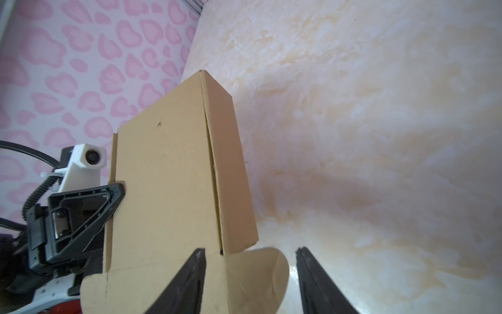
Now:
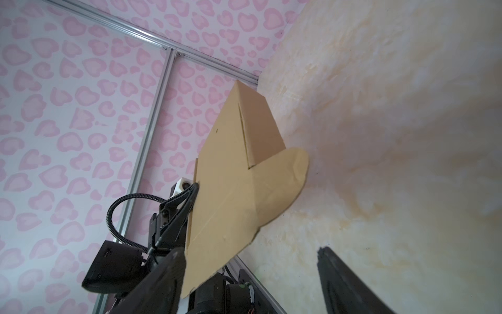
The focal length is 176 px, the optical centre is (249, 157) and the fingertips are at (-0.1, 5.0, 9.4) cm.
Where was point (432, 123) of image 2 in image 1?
[351, 161]
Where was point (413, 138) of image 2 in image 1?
[334, 166]
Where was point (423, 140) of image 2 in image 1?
[339, 172]
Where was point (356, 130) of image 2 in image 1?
[291, 135]
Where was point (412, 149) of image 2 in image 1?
[330, 176]
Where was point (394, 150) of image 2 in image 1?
[316, 171]
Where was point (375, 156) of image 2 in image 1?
[300, 169]
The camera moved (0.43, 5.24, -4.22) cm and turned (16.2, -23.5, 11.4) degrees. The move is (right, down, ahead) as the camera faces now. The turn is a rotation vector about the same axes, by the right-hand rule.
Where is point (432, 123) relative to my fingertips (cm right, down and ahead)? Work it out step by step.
Same point in image 1: (351, 161)
Lens distortion: small
Corrected for the turn = (351, 161) rotated by (-16.2, 23.5, -11.4) degrees = (500, 186)
Parallax in x = 500 − 432 = 68 px
Pixels from centre = 500 − 249 = 251 px
Depth = (focal length × move right − pixels from centre × move ahead) ÷ parallax = (176 × 0.43 − 251 × (-4.22)) ÷ 68 = (75.68 − (-1059.22)) ÷ 68 = 1134.9 ÷ 68 = 16.7 cm
Right of the camera ≈ 17.5 cm
Down from the camera ≈ -3.0 cm
Offset = (right, down, depth) − fingertips = (17.5, -3.0, 16.7) − (-0.1, 5.0, 9.4) = (17.6, -8.0, 7.3) cm
Would the fingertips close on that exact spot? no
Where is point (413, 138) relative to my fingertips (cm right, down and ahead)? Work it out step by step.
Same point in image 1: (334, 166)
Lens distortion: small
Corrected for the turn = (334, 166) rotated by (-16.2, 23.5, -11.4) degrees = (469, 198)
Parallax in y = 198 − 138 = 60 px
Pixels from centre = 198 − 157 = 41 px
Depth = (focal length × move down − pixels from centre × move ahead) ÷ parallax = (176 × 5.24 − 41 × (-4.22)) ÷ 60 = (922.24 − (-173.02)) ÷ 60 = 1095.26 ÷ 60 = 18.3 cm
Right of the camera = (x − centre x) × depth ÷ focal length = (413 − 249) × 18.3 ÷ 176 = 17.1 cm
Down from the camera = (y − centre y) × depth ÷ focal length = (138 − 157) × 18.3 ÷ 176 = -2.0 cm
Offset = (right, down, depth) − fingertips = (17.1, -2.0, 18.3) − (-0.1, 5.0, 9.4) = (17.2, -7.0, 8.9) cm
Would the fingertips close on that exact spot? no
